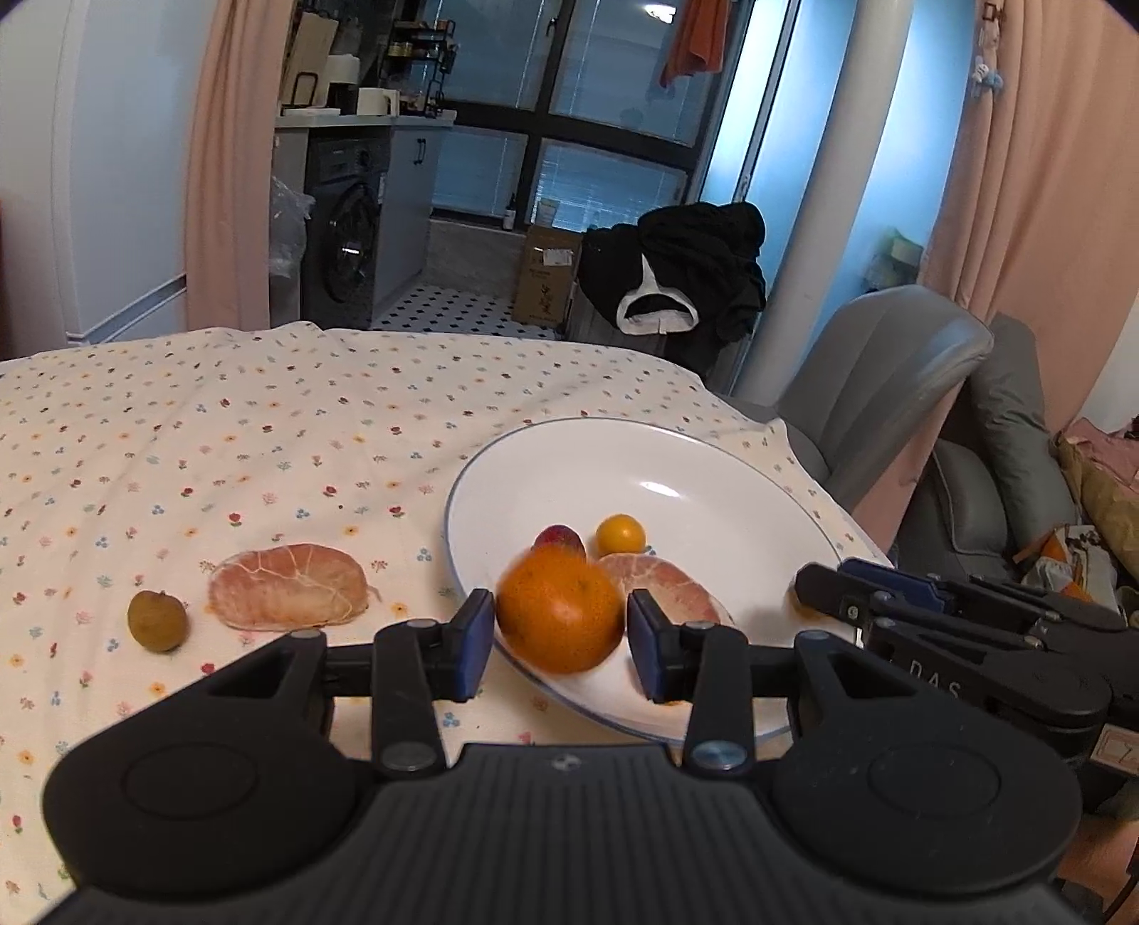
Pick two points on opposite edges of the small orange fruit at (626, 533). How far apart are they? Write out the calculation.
Real span: about 2.5 cm
Edge pixels: (594, 537), (645, 532)
Span in pixels = sqrt((645 - 594)^2 + (537 - 532)^2) = 51 px
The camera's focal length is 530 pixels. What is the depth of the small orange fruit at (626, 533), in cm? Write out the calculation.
Distance = focal length * real span / span in pixels = 530 * 2.5 / 51 = 26.0 cm
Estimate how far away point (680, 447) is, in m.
0.319
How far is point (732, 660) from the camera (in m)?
0.086
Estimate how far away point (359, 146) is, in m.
1.397
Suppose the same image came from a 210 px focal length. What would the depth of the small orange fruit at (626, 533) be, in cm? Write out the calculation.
Distance = focal length * real span / span in pixels = 210 * 2.5 / 51 = 10.3 cm
